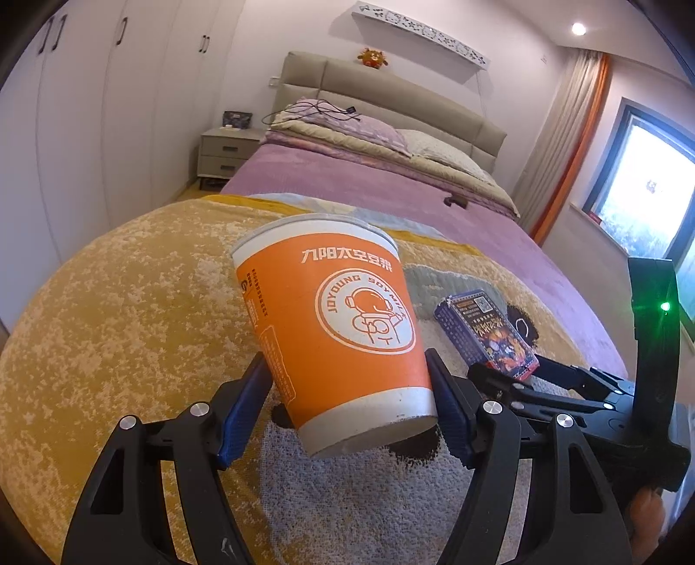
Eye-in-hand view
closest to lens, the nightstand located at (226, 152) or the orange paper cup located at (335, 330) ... The orange paper cup
